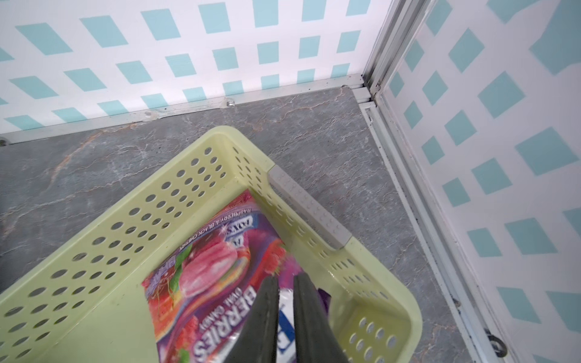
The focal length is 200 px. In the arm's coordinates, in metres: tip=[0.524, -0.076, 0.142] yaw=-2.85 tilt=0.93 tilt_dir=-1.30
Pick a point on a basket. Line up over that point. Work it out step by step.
Basket: at (75, 313)
Spot straight below the gripper: (284, 289)
Offset right in the image ≈ -0.191 m
Offset up in the image ≈ -0.020 m
Image right, in the arm's axes = (cos(yaw), sin(yaw)) = (cos(-2.85), sin(-2.85)) = (-0.958, -0.287)
Image up, in the arm's axes = (-sin(yaw), cos(yaw)) = (0.287, -0.958)
Move = offset right * image right + offset up * image up = -0.191 * (-0.958, -0.287) + (-0.020) * (0.287, -0.958) = (0.177, 0.074) m
Target = tip + move = (0.524, -0.076) + (0.177, 0.074) = (0.701, -0.002) m
Length of the move = sqrt(0.177^2 + 0.074^2) = 0.192 m
Lined up to begin with (within 0.02 m)? 0.192 >= 0.02, so no
